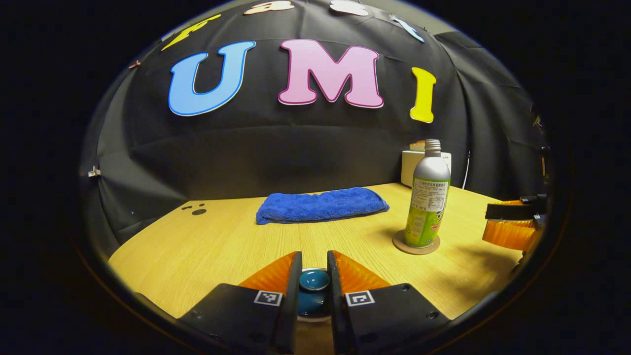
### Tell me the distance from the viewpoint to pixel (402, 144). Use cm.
58.2 centimetres

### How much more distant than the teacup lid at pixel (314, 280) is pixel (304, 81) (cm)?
29.9 centimetres

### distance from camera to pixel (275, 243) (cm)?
28.4 centimetres

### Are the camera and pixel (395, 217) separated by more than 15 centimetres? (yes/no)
yes

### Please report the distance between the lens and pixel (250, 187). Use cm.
53.4 centimetres

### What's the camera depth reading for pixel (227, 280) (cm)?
16.2 centimetres

